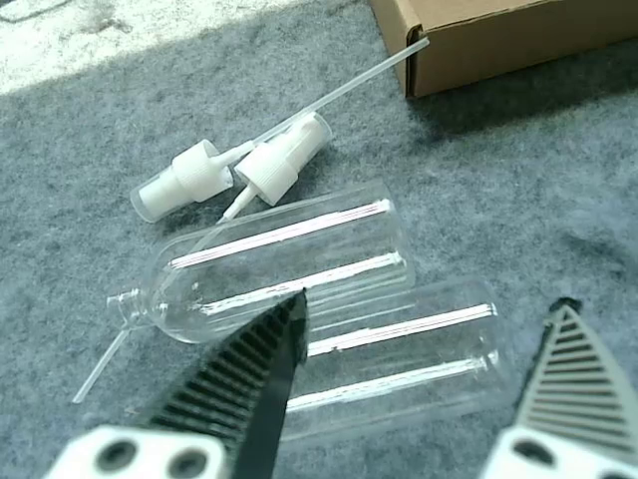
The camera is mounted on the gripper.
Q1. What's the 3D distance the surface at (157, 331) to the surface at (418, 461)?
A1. 11.3 cm

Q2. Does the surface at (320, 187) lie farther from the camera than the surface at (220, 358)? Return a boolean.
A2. True

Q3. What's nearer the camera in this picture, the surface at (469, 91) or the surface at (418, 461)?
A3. The surface at (418, 461)

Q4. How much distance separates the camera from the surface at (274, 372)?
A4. 10.3 cm

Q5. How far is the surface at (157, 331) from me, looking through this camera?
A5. 18.8 cm

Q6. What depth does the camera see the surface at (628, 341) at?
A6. 15.8 cm

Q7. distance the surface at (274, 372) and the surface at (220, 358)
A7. 1.3 cm

